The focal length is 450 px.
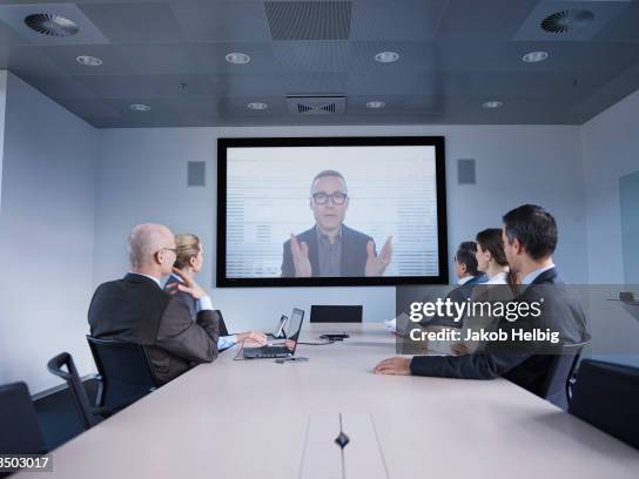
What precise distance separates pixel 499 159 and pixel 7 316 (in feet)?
18.9

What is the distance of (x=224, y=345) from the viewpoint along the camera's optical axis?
252cm

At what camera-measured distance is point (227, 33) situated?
3648mm

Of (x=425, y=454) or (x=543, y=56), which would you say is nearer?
(x=425, y=454)

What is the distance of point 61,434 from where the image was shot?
3.47 meters

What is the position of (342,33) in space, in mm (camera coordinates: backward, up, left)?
(-3612, 1653, -185)

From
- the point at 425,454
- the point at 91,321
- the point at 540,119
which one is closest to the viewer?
the point at 425,454

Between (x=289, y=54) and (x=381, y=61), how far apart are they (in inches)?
32.7

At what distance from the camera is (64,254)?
521cm

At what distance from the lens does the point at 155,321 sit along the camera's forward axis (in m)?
2.01

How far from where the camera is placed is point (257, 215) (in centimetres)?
586

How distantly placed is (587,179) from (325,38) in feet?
13.4

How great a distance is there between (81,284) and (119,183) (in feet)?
4.44

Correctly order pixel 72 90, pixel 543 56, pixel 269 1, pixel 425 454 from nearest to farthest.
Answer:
pixel 425 454
pixel 269 1
pixel 543 56
pixel 72 90

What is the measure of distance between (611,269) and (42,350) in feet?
21.0

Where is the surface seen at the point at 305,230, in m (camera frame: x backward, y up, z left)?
(-5.85, 0.11, 0.17)

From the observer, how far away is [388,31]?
11.7 ft

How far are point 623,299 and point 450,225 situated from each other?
6.69 feet

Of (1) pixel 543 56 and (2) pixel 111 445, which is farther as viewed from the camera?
(1) pixel 543 56

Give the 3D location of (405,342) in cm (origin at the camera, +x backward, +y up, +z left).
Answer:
(-265, -61, -51)

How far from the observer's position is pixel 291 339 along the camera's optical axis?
95.1 inches

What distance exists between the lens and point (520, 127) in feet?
19.2

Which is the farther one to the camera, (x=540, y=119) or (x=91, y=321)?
(x=540, y=119)
